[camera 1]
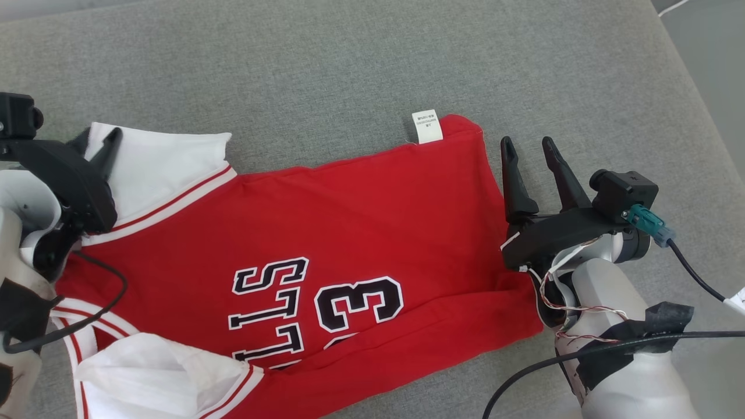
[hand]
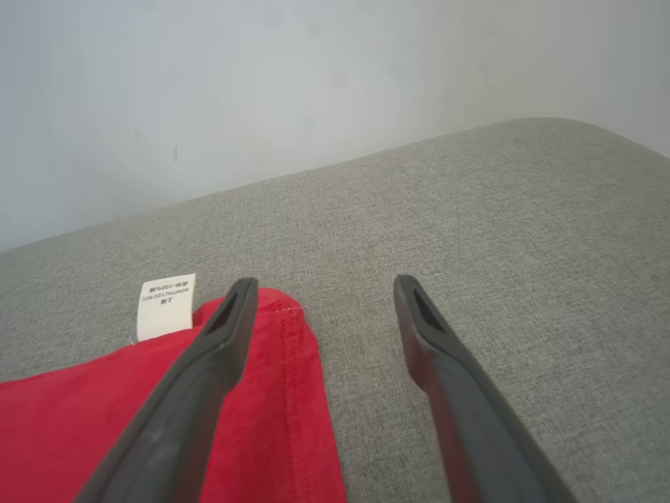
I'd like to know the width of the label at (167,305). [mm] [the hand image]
25
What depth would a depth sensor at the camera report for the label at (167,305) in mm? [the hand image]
149
